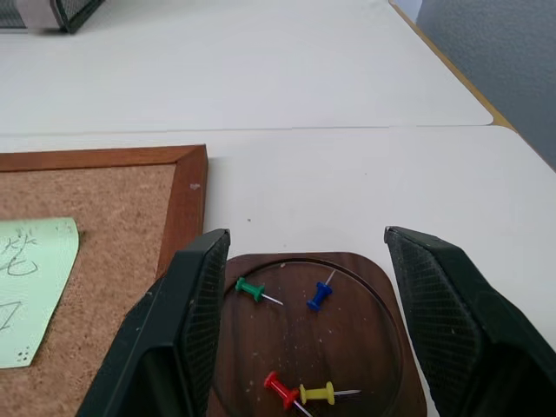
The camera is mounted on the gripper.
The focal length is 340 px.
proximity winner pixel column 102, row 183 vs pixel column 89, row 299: pixel column 89, row 299
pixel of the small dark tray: column 317, row 334
